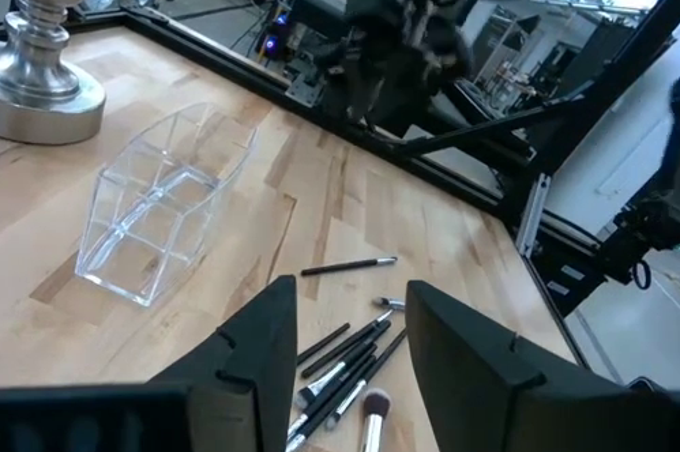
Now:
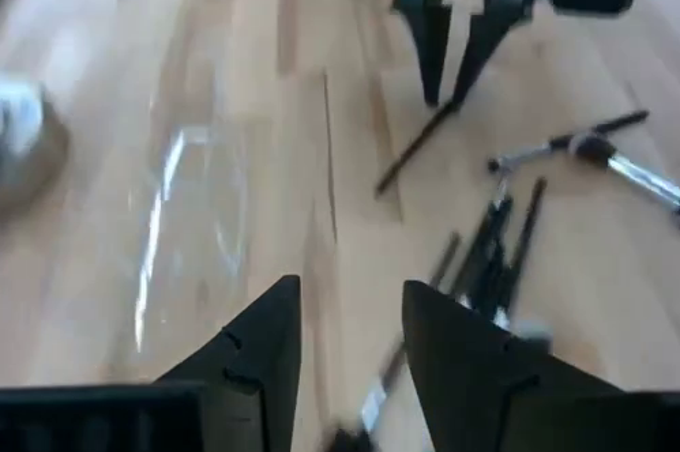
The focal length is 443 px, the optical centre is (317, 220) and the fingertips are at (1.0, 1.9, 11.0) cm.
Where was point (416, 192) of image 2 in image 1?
[329, 290]
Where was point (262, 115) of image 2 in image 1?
[245, 195]
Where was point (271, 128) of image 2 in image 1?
[249, 205]
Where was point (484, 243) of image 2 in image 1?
[365, 337]
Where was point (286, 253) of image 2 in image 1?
[229, 274]
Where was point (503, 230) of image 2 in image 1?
[379, 337]
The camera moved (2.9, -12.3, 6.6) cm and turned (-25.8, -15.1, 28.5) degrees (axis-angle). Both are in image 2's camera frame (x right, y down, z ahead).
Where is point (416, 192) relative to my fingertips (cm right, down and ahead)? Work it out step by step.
Match in image 1: (329, 290)
Lens distortion: small
Corrected for the turn = (329, 290) rotated by (25.8, 15.1, -28.5) degrees = (432, 45)
Parallax in y = 45 - 192 = -147 px
Pixels from centre = 45 - 220 = -175 px
Depth = (focal length * move down - pixels from centre * move ahead) / parallax = (443 * (-12.3) - (-175) * 6.6) / (-147) = (-5448.9 - (-1155)) / (-147) = -4293.9 / (-147) = 29.2 cm
Right of the camera = (x - centre x) * depth / focal length = (416 - 317) * 29.2 / 443 = 6.5 cm
Down from the camera = (y - centre y) * depth / focal length = (192 - 220) * 29.2 / 443 = -1.8 cm
From the fingertips = (right, down, depth) - fingertips = (6.5, -1.8, 29.2) - (1.0, 1.9, 11.0) = (5.5, -3.7, 18.2) cm
Between the fingers? no
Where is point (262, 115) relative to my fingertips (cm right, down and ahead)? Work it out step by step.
Match in image 1: (245, 195)
Lens distortion: small
Corrected for the turn = (245, 195) rotated by (25.8, 15.1, -28.5) degrees = (301, -2)
Parallax in y = -2 - 115 = -117 px
Pixels from centre = -2 - 220 = -222 px
Depth = (focal length * move down - pixels from centre * move ahead) / parallax = (443 * (-12.3) - (-222) * 6.6) / (-117) = (-5448.9 - (-1465.2)) / (-117) = -3983.7 / (-117) = 34.0 cm
Right of the camera = (x - centre x) * depth / focal length = (262 - 317) * 34.0 / 443 = -4.2 cm
Down from the camera = (y - centre y) * depth / focal length = (115 - 220) * 34.0 / 443 = -8.1 cm
From the fingertips = (right, down, depth) - fingertips = (-4.2, -8.1, 34.0) - (1.0, 1.9, 11.0) = (-5.2, -10.0, 23.0) cm
Between the fingers? no
